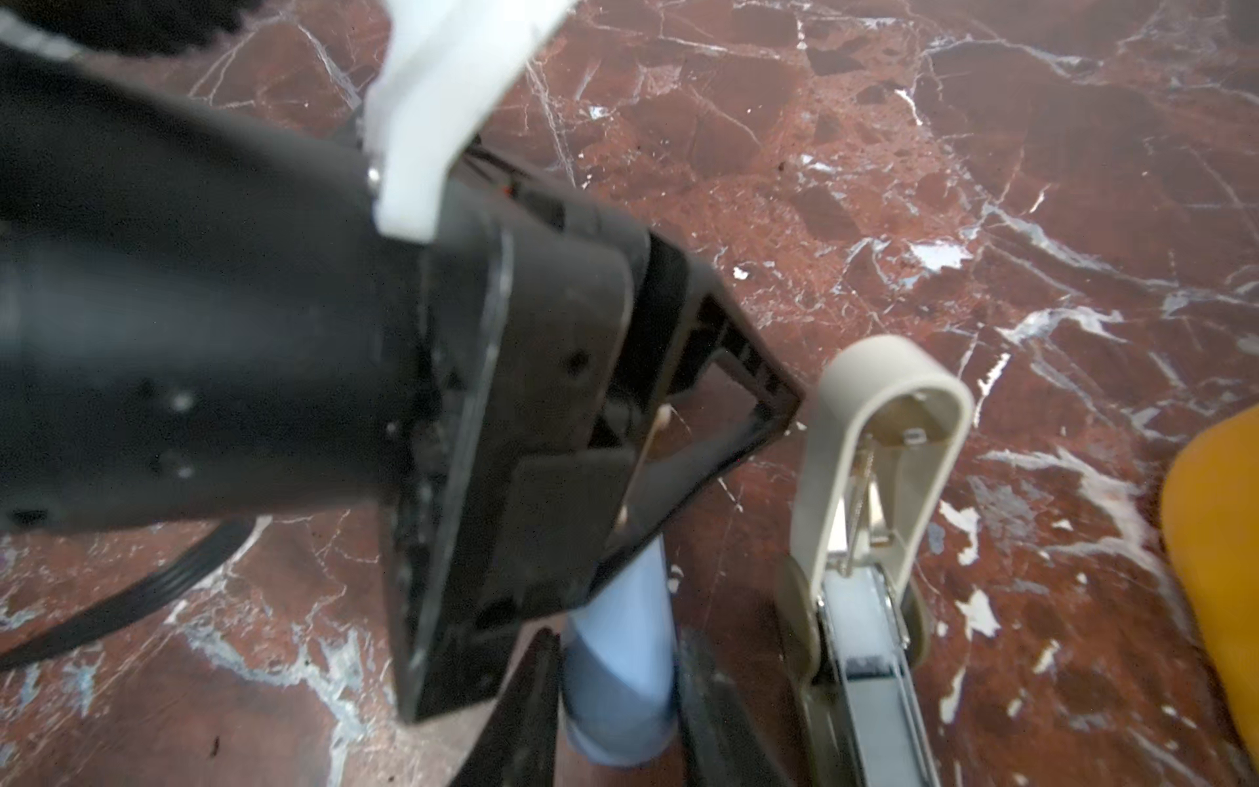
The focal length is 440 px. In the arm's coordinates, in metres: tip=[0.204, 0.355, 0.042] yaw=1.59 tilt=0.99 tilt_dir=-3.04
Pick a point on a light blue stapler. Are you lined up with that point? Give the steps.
Light blue stapler: pixel (623, 614)
Spot straight below the gripper: (608, 650)
Gap right in the picture ≈ 0.003 m
Gap up in the picture ≈ 0.007 m
Picture right, in the arm's axes = (cos(yaw), sin(yaw)) = (cos(1.59), sin(1.59)) = (-0.019, 1.000)
Picture up, in the arm's axes = (-sin(yaw), cos(yaw)) = (-1.000, -0.019)
Move = gap right × picture right + gap up × picture up = 0.003 × (-0.019, 1.000) + 0.007 × (-1.000, -0.019) = (-0.007, 0.003) m
New position = tip + move = (0.204, 0.355) + (-0.007, 0.003) = (0.197, 0.358) m
Length of the move = √((-0.007)² + 0.003²) = 0.008 m
Lined up (within 0.02 m)? 0.008 < 0.02, so yes
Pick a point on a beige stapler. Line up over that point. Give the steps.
Beige stapler: pixel (882, 437)
Spot straight below the gripper: (608, 650)
Gap right in the picture ≈ 0.060 m
Gap up in the picture ≈ 0.036 m
Picture right, in the arm's axes = (cos(yaw), sin(yaw)) = (cos(1.59), sin(1.59)) = (-0.019, 1.000)
Picture up, in the arm's axes = (-sin(yaw), cos(yaw)) = (-1.000, -0.019)
Move = gap right × picture right + gap up × picture up = 0.060 × (-0.019, 1.000) + 0.036 × (-1.000, -0.019) = (-0.037, 0.059) m
New position = tip + move = (0.204, 0.355) + (-0.037, 0.059) = (0.167, 0.414) m
Length of the move = √((-0.037)² + 0.059²) = 0.070 m
Lined up already (within 0.02 m)? 0.070 ≥ 0.02, so no
